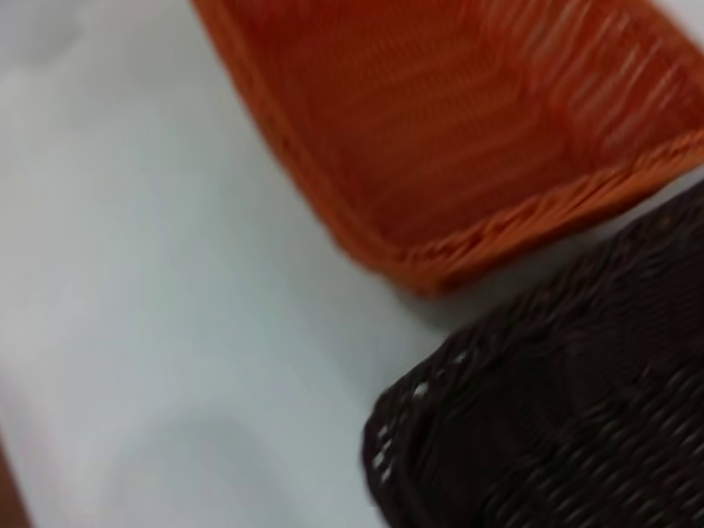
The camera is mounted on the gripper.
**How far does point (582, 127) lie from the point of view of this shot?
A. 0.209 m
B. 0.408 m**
B

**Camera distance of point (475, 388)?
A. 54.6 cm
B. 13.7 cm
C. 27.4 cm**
C

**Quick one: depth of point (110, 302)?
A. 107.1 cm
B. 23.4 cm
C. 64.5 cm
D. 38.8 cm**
D

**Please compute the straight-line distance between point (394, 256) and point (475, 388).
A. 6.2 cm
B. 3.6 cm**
A

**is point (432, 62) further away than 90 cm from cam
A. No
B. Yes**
A

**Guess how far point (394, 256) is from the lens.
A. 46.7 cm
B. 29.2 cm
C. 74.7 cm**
B

